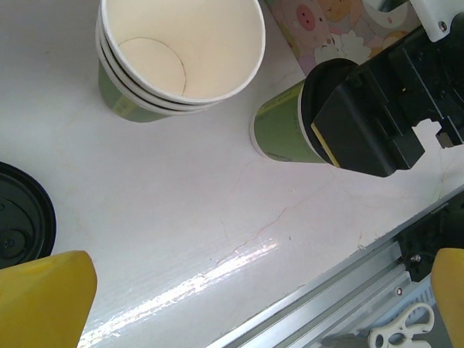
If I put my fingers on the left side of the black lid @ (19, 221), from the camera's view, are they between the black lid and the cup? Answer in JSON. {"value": "no"}
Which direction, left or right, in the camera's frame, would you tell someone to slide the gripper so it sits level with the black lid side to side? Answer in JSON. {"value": "left"}
